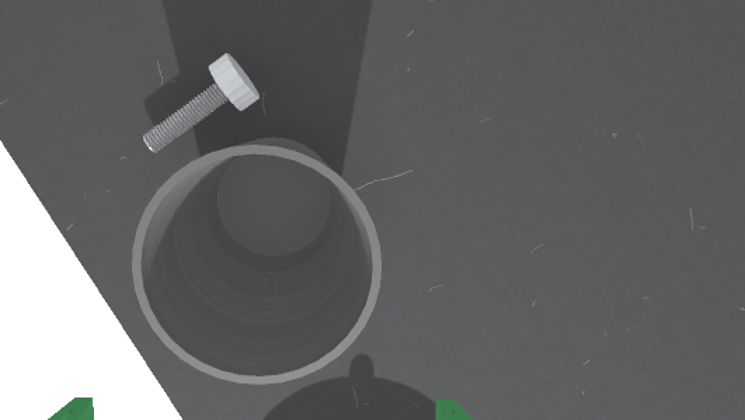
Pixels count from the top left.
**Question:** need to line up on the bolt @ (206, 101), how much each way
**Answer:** left 37 mm and up 48 mm

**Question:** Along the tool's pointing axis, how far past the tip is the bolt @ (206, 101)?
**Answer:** 181 mm

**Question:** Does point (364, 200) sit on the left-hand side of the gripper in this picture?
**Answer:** no

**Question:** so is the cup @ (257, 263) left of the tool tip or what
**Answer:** yes

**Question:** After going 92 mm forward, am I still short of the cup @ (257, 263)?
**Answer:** yes

